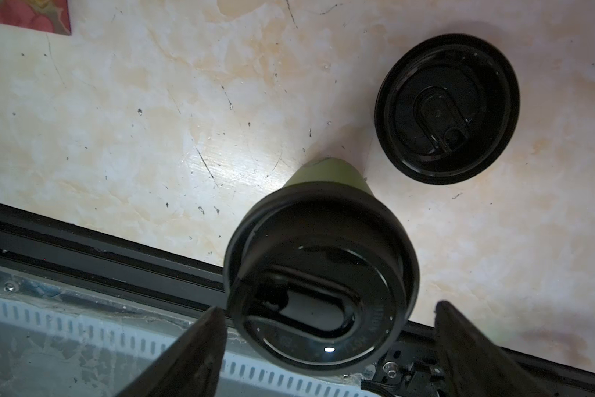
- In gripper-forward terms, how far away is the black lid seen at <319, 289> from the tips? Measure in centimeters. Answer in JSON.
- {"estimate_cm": 0.7}
